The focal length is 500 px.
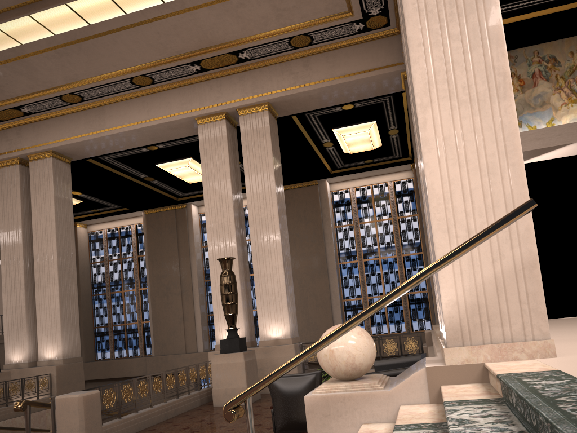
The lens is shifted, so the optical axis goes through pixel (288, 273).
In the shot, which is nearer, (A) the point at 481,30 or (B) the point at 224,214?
(A) the point at 481,30

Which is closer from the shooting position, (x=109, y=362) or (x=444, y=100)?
(x=444, y=100)

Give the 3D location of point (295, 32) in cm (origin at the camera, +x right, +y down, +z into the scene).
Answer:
(14, -489, 1007)

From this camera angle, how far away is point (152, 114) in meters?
11.7

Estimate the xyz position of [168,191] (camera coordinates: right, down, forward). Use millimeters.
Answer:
(-4310, -2920, 17785)

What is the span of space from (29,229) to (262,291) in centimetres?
672

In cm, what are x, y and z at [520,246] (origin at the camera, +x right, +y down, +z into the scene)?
(167, -20, 358)

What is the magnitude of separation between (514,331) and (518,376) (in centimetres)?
90

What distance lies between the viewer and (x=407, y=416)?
3273mm

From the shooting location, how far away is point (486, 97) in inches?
146

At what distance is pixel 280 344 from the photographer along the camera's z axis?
1064cm

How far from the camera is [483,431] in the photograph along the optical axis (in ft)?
7.17

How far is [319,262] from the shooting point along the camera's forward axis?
57.2ft

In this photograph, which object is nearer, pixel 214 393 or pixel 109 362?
pixel 214 393

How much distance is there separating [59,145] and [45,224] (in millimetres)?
1988

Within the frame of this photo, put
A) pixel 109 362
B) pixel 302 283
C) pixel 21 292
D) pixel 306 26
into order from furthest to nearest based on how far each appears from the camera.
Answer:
pixel 109 362 → pixel 302 283 → pixel 21 292 → pixel 306 26

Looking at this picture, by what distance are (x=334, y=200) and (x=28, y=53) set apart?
425 inches

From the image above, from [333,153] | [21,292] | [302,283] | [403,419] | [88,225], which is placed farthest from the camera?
[88,225]

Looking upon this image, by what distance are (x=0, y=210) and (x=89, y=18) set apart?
618 centimetres

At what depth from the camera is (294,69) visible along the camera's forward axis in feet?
35.6

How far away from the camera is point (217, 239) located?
442 inches

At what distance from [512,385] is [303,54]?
9926mm

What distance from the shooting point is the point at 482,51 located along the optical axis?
12.3 feet
